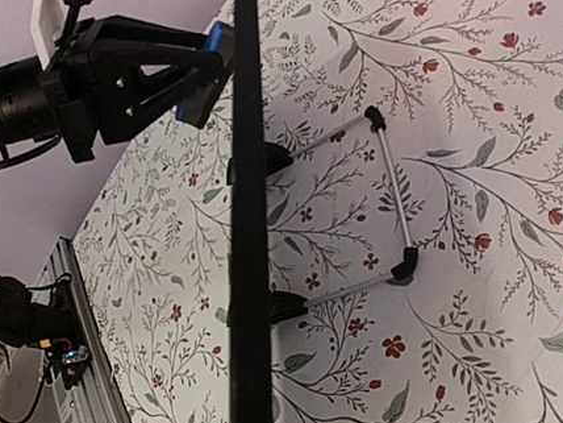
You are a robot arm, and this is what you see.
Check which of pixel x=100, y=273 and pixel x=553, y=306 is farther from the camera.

pixel x=100, y=273

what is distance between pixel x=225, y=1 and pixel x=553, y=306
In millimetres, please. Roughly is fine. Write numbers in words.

seven hundred six millimetres

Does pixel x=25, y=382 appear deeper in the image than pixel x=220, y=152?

yes

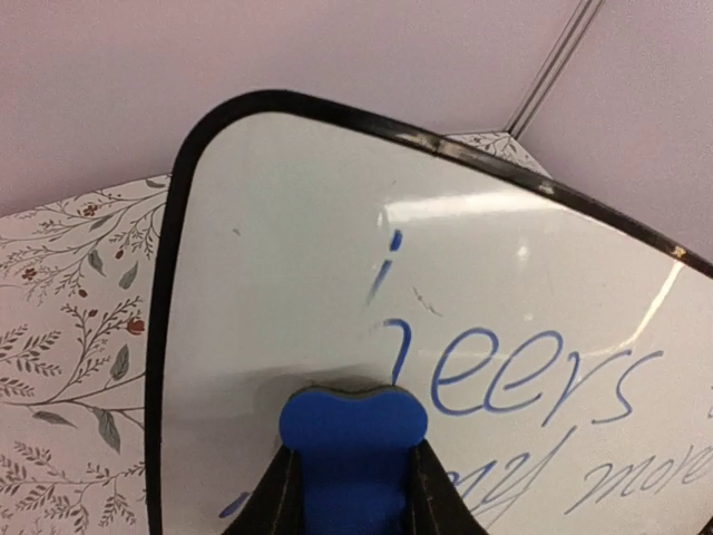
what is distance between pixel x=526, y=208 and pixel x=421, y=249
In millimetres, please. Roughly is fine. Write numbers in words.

thirty-one millimetres

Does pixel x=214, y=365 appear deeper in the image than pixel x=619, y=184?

no

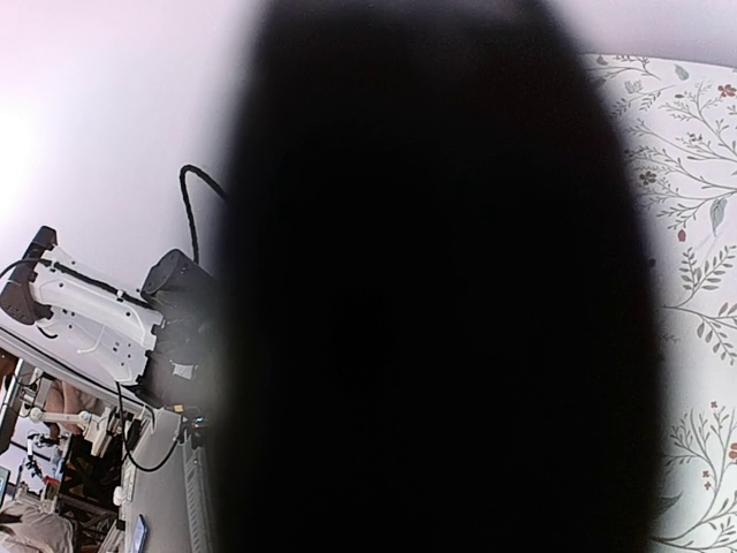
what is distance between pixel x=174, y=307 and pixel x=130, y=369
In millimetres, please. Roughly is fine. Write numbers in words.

two hundred fifty-one millimetres

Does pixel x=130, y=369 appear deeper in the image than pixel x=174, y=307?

yes

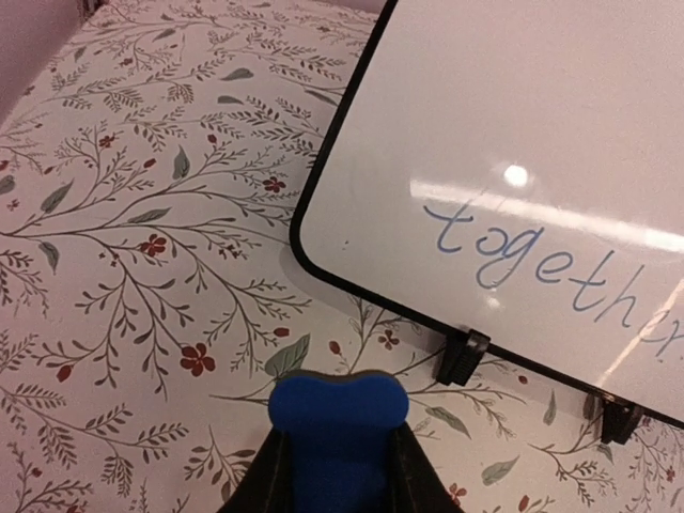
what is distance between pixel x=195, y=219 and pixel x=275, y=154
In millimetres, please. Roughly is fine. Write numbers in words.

seventy-eight millimetres

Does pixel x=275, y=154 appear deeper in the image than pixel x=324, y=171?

yes

